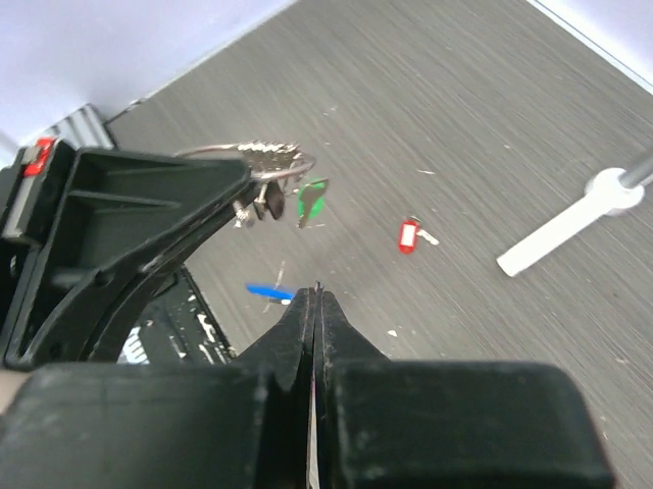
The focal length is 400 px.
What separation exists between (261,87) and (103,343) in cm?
60.6

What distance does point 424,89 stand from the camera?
0.638 m

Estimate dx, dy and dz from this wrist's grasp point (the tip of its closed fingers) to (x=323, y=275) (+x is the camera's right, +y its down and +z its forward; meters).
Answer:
(0.006, 0.020, 0.418)

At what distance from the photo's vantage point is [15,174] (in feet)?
0.560

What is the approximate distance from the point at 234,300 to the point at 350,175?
0.253 metres

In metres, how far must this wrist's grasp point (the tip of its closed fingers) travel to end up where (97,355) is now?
0.106

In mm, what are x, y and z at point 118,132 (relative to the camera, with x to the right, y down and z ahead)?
(-362, -208, 711)

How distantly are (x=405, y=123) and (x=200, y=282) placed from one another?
0.397 meters

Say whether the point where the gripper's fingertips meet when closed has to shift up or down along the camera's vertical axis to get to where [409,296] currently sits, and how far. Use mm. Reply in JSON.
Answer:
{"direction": "down", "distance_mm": 47}

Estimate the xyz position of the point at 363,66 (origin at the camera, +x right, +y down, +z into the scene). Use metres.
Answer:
(0.072, -0.307, 0.671)

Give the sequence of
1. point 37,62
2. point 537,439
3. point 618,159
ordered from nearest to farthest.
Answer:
point 537,439 → point 618,159 → point 37,62

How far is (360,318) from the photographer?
0.541m

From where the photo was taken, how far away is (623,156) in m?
0.554

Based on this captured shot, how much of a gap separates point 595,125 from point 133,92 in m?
0.795

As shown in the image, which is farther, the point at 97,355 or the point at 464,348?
the point at 464,348

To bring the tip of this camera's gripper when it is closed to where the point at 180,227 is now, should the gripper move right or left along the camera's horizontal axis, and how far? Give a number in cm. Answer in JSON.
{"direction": "left", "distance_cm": 6.1}

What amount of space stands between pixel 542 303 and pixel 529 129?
25.9 centimetres

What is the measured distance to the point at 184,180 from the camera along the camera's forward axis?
18.9 centimetres

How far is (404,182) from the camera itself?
1.945ft

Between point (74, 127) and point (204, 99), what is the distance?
0.250 metres

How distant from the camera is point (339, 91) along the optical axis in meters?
0.663

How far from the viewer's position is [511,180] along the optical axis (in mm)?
568

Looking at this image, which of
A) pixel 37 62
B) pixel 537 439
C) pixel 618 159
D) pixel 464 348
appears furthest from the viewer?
pixel 37 62

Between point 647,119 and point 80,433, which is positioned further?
point 647,119

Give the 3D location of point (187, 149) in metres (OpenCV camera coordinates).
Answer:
(-0.226, -0.169, 0.674)

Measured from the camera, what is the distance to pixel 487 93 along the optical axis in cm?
61.9

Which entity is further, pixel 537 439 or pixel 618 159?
pixel 618 159
